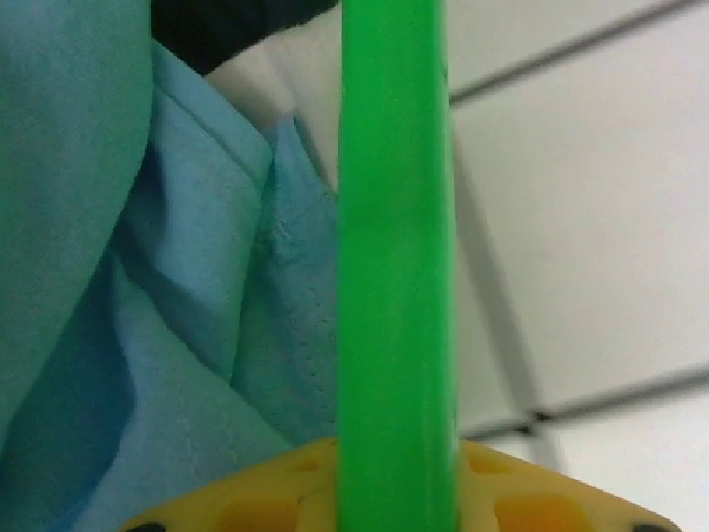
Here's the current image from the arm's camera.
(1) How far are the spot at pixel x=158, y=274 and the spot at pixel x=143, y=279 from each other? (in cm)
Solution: 0.5
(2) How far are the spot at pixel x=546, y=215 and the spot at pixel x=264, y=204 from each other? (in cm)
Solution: 8.2
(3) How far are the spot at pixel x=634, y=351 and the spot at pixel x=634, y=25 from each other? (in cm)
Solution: 9.4
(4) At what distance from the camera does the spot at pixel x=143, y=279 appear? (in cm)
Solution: 14.8
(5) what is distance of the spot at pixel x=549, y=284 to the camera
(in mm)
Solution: 152
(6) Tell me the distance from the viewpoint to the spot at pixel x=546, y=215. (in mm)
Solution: 156
